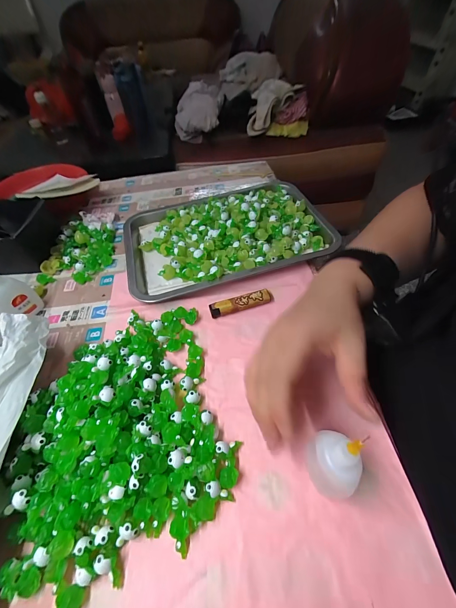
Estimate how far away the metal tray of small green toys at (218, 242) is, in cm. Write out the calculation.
Endpoints: (127, 285), (338, 232)
Real size ≈ 35.2 cm
Size in pixels = √((338 − 127)² + (285 − 232)²) = 218 px
Focal length ≈ 270 px
Distance from the camera = focal length × real size / size in pixels = 270 × 35.2 / 218 = 43.6 cm
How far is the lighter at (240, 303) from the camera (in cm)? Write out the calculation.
Endpoints: (210, 312), (272, 295)
Real size ≈ 8.4 cm
Size in pixels = √((272 − 210)² + (312 − 295)²) = 64 px
Distance from the camera = focal length × real size / size in pixels = 270 × 8.4 / 64 = 35.4 cm
